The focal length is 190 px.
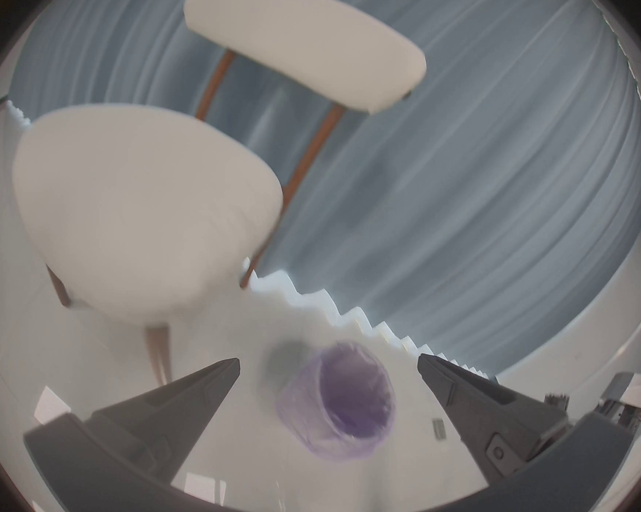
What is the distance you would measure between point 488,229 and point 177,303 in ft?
2.77

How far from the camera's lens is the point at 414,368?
0.88m

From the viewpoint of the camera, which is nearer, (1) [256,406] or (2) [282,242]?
(1) [256,406]

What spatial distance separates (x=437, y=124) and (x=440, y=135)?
36mm

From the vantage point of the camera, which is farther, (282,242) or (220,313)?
(282,242)

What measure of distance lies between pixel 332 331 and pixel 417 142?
2.378ft

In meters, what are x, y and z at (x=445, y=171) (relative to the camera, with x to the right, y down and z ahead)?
(0.377, -0.260, 0.486)

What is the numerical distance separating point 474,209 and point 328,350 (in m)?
0.69

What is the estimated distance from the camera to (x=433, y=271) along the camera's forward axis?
27.92 inches

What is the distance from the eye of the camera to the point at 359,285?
2.384 ft

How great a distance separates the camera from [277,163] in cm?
52.4

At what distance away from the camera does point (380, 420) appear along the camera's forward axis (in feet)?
1.05

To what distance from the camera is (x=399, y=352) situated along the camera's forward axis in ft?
2.96

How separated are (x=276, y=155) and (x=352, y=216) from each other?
293 millimetres

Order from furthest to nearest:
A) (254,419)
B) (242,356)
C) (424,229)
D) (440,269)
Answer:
(440,269) > (424,229) > (242,356) > (254,419)

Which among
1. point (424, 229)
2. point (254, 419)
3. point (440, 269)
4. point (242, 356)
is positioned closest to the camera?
point (254, 419)

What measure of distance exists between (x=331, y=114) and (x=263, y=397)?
0.69 metres

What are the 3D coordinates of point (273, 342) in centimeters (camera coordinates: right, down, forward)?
(-15.1, 27.6, 56.7)

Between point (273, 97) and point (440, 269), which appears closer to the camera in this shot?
point (273, 97)

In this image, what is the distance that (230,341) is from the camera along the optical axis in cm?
49.0

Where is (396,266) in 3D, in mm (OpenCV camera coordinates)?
(279, 36, 664)

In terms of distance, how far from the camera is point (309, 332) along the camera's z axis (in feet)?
2.25

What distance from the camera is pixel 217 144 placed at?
277mm
